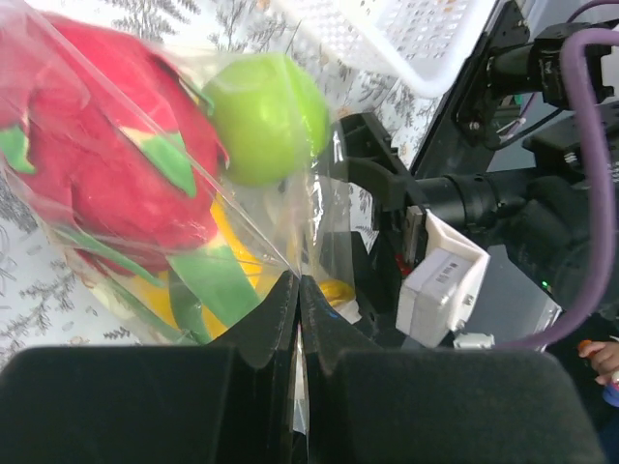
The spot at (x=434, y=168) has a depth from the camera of 49.0 centimeters.
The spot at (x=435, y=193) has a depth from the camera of 26.3 centimeters.
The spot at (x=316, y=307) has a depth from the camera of 10.3 centimeters.
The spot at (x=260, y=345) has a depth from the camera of 7.8 centimeters.
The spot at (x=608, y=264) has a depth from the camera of 19.9 centimeters.
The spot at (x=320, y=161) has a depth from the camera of 25.0 centimeters.
